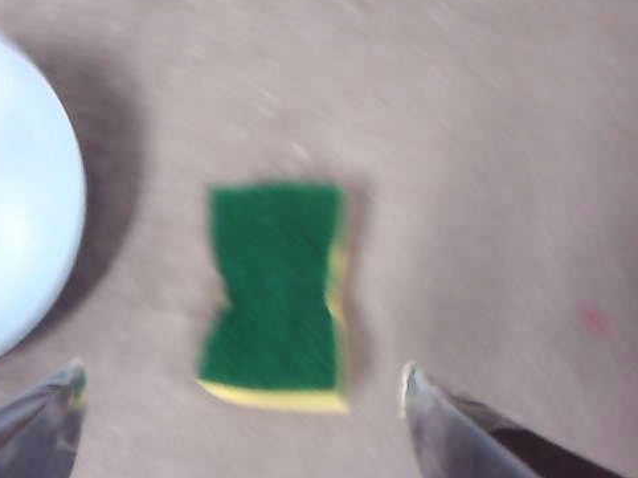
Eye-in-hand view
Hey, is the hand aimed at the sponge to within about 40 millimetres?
no
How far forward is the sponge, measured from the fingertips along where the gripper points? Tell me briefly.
It's 115 millimetres.
